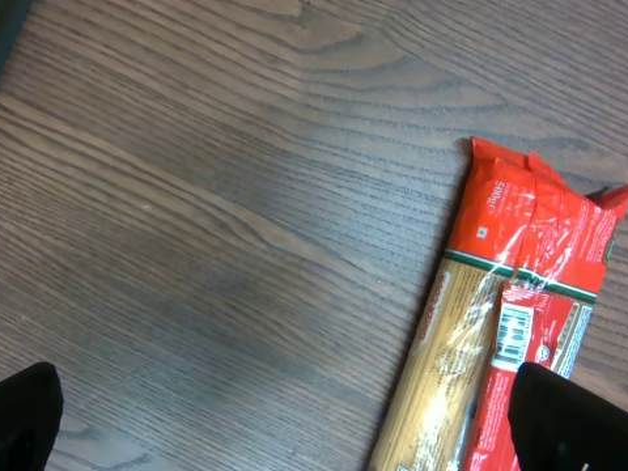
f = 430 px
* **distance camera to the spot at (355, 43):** 9.9 inches.
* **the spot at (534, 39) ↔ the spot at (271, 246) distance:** 7.7 inches.
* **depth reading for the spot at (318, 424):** 10.2 inches.
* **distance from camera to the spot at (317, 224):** 9.9 inches.
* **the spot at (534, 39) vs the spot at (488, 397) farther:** The spot at (534, 39).
